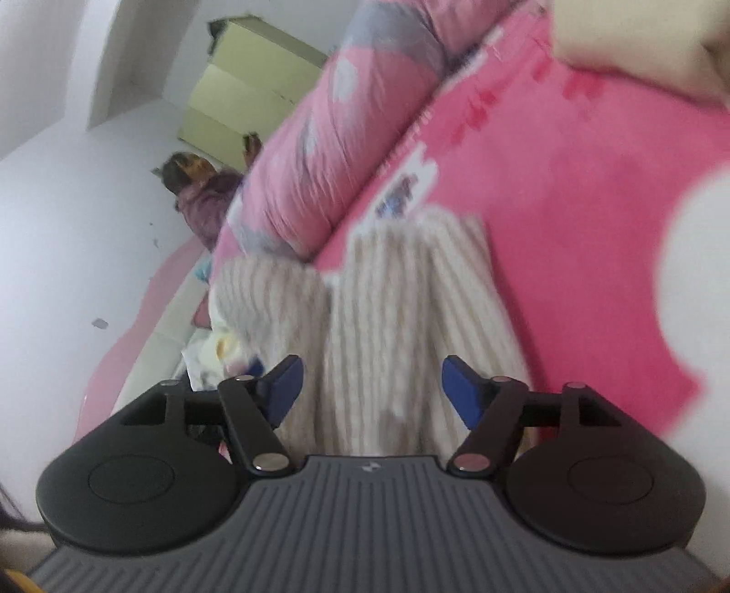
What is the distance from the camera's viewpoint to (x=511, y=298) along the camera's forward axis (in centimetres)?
23.1

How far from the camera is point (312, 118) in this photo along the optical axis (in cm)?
67.8

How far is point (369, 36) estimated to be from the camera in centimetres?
57.6

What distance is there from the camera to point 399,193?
0.560 metres

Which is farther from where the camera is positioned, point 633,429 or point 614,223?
point 614,223

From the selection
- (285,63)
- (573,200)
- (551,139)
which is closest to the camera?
(573,200)

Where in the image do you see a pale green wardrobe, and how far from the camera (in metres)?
(247, 91), 2.074 metres

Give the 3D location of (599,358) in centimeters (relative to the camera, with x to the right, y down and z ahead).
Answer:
(11.4, 3.2, 14.8)

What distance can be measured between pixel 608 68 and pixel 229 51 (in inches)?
102.34

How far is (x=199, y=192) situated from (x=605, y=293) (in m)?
1.340

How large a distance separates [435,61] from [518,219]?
0.561 meters

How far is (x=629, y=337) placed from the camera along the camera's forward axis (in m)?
0.136

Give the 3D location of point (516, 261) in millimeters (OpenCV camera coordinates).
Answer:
(105, -26, 244)

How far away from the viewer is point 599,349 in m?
0.150

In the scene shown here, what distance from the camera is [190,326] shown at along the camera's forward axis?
1.615 metres

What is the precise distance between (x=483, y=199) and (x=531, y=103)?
143mm

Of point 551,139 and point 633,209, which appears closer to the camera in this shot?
point 633,209

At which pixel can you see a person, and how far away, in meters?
[201,196], 1.155 meters

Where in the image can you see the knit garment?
(411,297)

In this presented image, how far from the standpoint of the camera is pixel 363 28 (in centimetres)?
57.7
